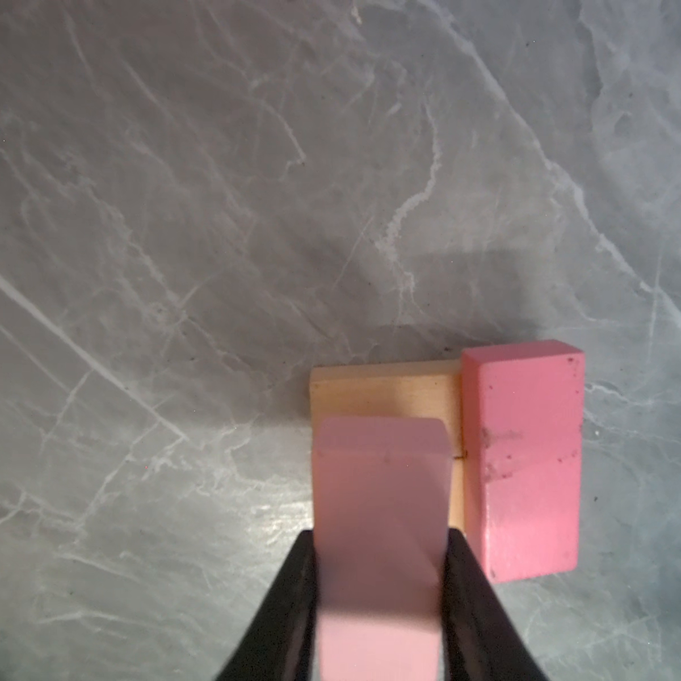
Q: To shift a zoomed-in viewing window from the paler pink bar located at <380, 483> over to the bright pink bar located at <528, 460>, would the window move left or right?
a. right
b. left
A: a
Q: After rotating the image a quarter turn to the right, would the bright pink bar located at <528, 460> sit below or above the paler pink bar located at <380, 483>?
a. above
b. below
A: b
